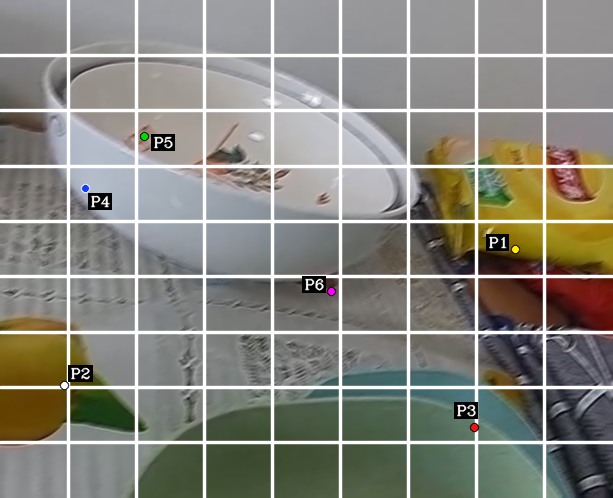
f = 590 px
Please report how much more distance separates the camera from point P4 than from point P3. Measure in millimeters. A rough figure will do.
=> 71 mm.
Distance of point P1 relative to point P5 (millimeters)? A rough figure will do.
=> 249 mm.
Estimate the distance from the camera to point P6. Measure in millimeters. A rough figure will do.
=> 321 mm.
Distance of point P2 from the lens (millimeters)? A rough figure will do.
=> 189 mm.
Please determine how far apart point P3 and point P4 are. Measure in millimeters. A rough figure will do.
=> 181 mm.
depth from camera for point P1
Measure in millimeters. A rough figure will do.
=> 390 mm.
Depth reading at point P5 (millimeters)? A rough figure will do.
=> 341 mm.
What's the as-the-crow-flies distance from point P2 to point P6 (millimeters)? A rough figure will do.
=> 167 mm.
